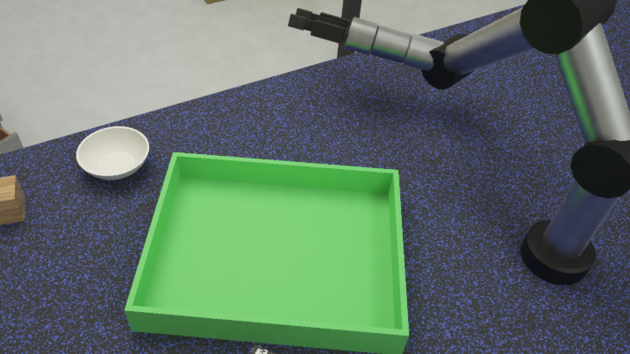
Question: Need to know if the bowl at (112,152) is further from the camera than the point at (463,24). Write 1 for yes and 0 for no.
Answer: 0

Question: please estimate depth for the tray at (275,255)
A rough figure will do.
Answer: roughly 77 centimetres

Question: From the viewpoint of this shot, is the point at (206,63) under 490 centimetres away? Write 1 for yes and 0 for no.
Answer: 1

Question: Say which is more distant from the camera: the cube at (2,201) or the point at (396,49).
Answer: the point at (396,49)

